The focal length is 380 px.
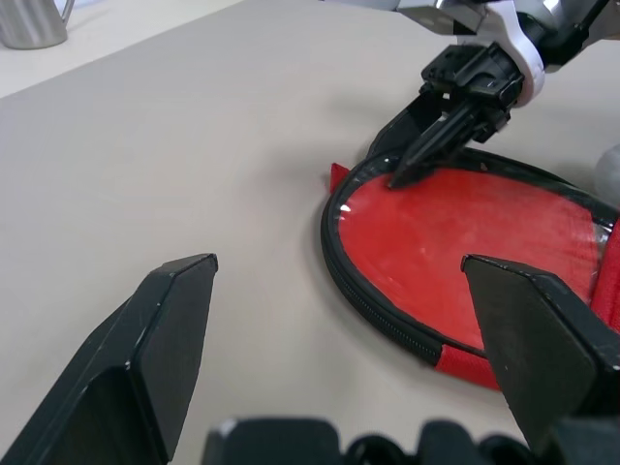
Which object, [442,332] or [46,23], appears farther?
[46,23]

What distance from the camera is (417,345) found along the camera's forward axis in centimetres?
17.1

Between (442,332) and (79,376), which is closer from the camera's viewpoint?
(79,376)

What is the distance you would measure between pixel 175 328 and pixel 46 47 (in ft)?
1.790

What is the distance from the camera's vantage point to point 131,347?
0.198 feet

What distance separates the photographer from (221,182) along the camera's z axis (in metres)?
0.270

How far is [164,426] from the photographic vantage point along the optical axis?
0.066 metres

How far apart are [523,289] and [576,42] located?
0.243 meters

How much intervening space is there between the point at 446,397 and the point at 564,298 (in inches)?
4.40

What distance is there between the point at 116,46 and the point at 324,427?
542 millimetres

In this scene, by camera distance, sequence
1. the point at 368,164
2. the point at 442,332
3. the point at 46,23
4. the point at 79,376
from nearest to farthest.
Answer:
the point at 79,376 → the point at 442,332 → the point at 368,164 → the point at 46,23

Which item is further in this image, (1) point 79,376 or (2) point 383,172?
(2) point 383,172

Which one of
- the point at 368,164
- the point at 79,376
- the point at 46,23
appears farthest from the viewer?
the point at 46,23

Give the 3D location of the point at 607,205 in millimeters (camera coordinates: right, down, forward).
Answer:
(195, -19, 247)

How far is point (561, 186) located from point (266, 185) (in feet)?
0.673

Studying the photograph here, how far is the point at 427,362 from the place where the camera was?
17.3 cm

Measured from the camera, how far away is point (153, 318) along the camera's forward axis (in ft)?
0.215

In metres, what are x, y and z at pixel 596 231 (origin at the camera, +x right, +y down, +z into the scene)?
(0.179, -0.002, 0.236)

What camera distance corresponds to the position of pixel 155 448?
0.065 m

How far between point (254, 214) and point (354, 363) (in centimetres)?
11.7

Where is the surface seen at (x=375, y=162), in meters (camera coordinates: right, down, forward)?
(0.045, -0.050, 0.265)

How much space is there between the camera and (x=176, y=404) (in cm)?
7.1

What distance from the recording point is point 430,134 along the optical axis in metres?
0.248
